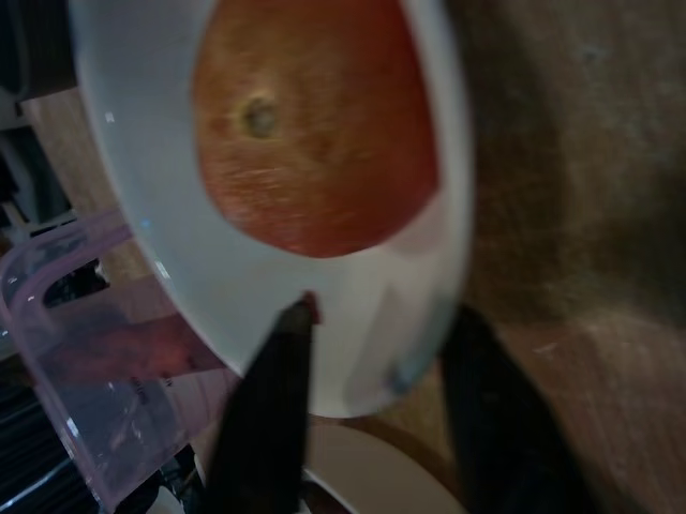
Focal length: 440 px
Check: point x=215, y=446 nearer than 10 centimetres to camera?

yes

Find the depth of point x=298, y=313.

The camera is 9 centimetres from point x=298, y=313.

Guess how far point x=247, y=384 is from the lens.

8 centimetres.

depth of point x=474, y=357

8 centimetres.

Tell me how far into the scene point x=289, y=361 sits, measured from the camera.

Approximately 8 centimetres.

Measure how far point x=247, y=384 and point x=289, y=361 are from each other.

My estimate is 1 centimetre.

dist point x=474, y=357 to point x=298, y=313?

roughly 4 centimetres

